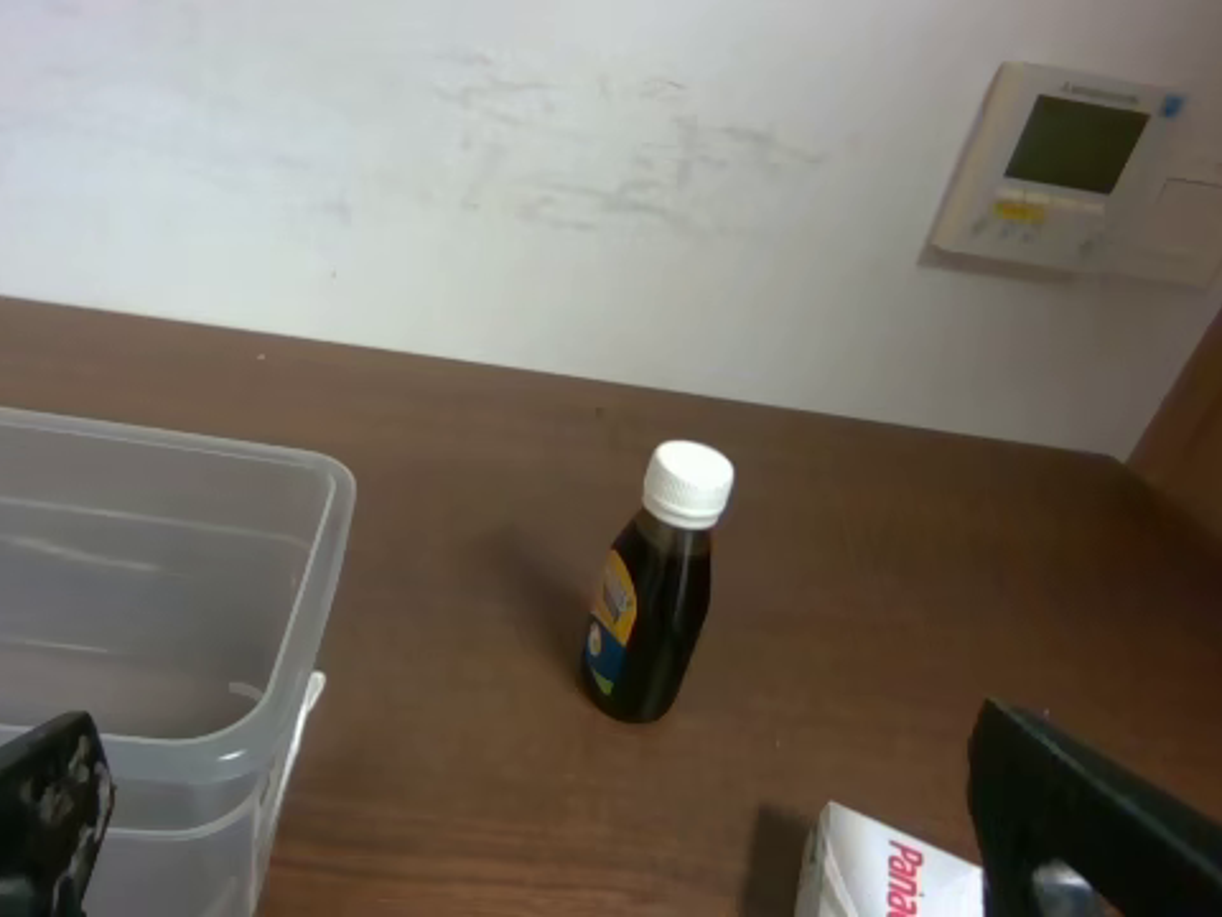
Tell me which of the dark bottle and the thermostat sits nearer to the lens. the dark bottle
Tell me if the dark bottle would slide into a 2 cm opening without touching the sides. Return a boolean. false
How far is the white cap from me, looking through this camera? 29 cm
